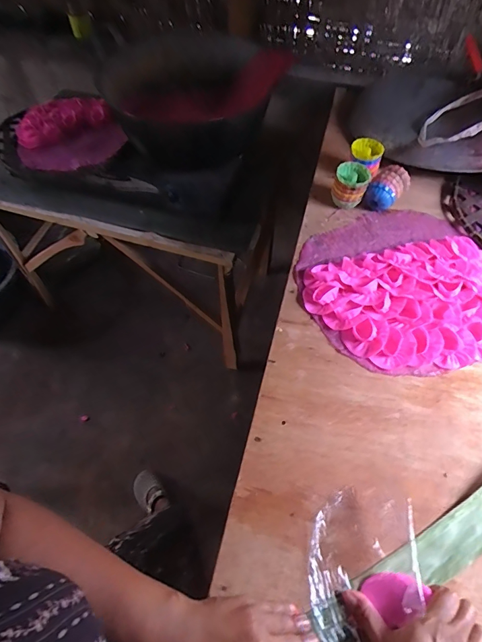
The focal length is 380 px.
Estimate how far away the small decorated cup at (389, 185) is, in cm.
73.4
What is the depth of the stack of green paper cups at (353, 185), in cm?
73.8
